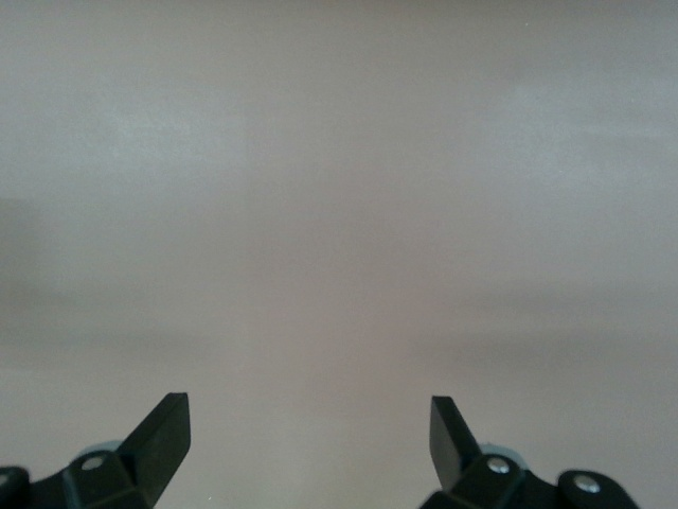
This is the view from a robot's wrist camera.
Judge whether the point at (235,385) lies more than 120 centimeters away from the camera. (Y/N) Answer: N.
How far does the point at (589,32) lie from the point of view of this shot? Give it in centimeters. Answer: 52.1 centimeters.
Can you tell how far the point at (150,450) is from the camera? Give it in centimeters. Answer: 11.9 centimeters.
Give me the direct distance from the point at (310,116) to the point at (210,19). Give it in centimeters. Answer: 17.9 centimeters.
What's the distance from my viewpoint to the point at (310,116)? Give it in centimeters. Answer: 54.4 centimeters.
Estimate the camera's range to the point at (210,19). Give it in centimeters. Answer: 52.9 centimeters.
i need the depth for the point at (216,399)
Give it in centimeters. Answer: 60.5 centimeters.
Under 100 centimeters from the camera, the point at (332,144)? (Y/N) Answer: Y.
